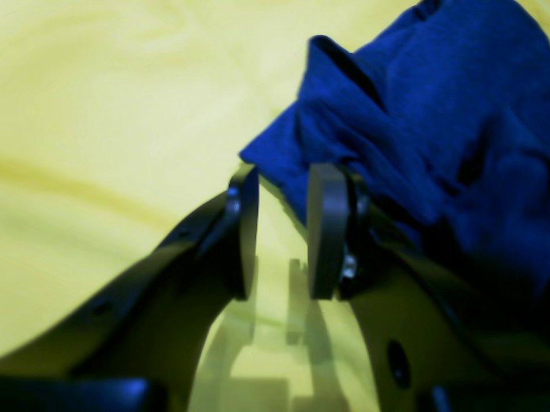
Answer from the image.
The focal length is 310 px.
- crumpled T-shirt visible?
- yes
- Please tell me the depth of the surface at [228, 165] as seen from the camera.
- Estimated at 8.4 inches.
